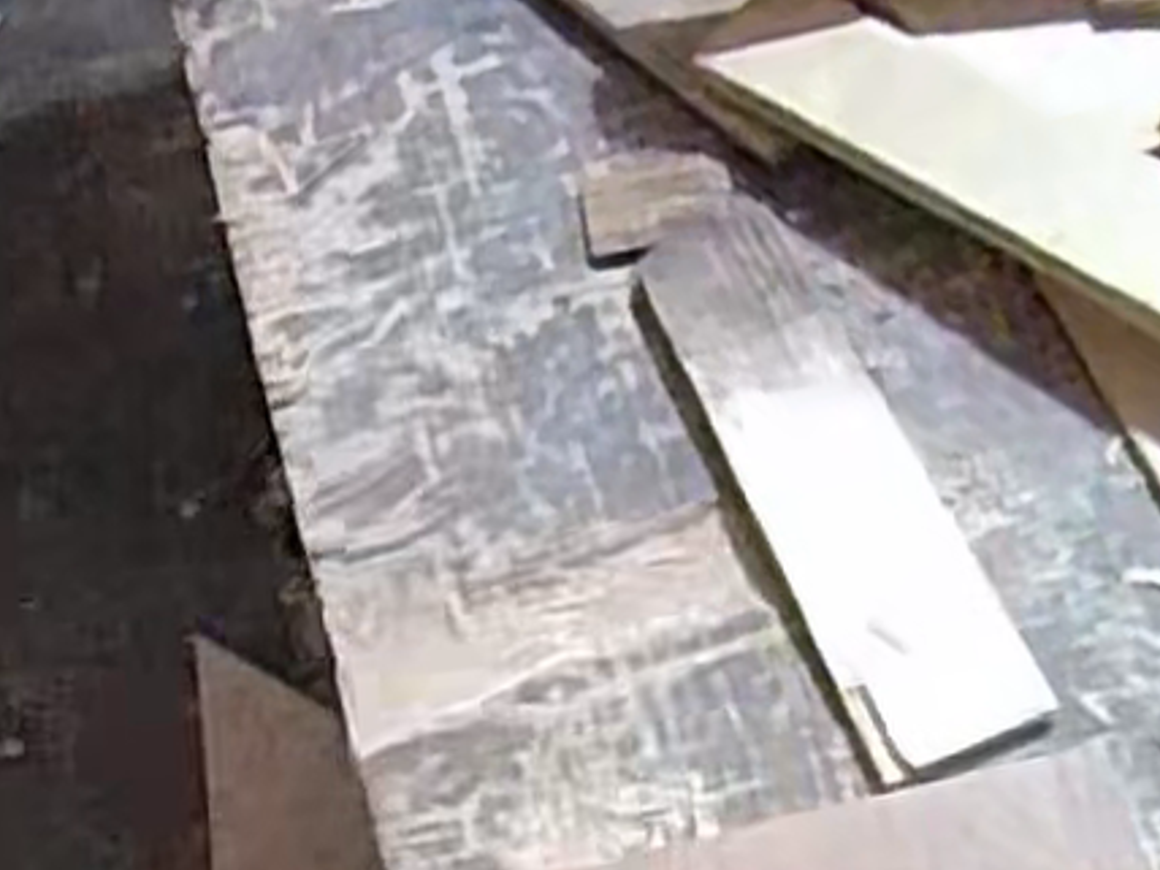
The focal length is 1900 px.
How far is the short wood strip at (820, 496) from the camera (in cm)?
49.9
